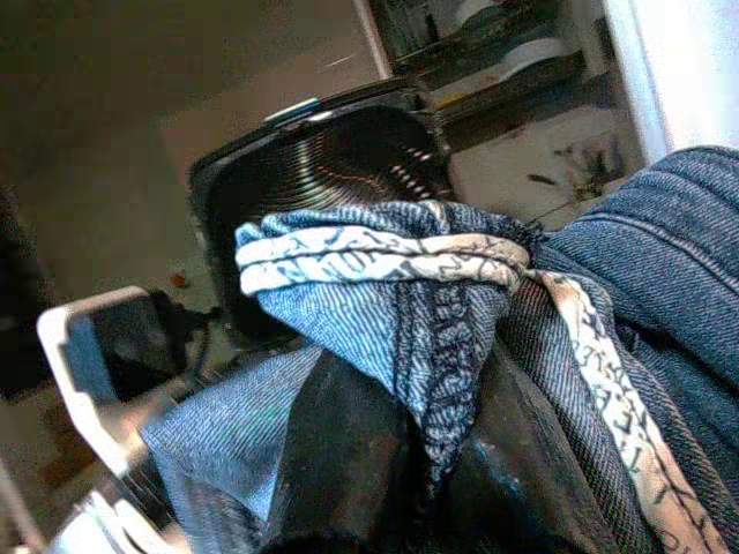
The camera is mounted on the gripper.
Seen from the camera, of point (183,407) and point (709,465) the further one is point (183,407).
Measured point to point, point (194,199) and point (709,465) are 879 millimeters apart.
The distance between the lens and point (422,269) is 65 millimeters.
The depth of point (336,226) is 69 millimeters.
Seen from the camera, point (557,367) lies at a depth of 86 millimeters.
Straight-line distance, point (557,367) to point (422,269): 40 millimeters.
